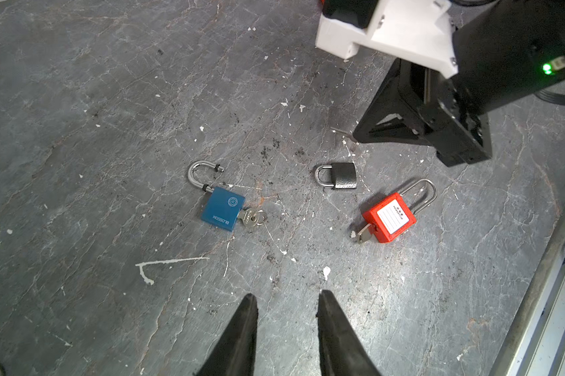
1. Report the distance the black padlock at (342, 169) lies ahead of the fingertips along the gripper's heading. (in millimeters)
Approx. 190 millimeters
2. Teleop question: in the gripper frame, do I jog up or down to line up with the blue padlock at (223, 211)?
Down
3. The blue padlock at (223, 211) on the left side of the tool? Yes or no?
Yes
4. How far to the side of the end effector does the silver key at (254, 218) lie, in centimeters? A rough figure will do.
Left: 3 centimeters
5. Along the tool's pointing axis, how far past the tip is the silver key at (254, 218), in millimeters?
Approx. 142 millimeters
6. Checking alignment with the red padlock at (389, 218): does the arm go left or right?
Right
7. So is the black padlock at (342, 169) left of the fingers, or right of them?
Right
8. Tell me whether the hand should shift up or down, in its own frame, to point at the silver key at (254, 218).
Down
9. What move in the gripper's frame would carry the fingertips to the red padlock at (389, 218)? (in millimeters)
Right: 118 millimeters, down: 62 millimeters and forward: 147 millimeters
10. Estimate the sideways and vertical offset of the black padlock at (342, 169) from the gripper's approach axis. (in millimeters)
Right: 71 millimeters and down: 25 millimeters
